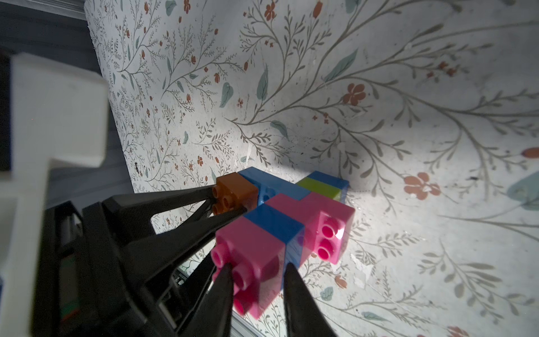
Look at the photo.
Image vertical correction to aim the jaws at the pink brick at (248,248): up
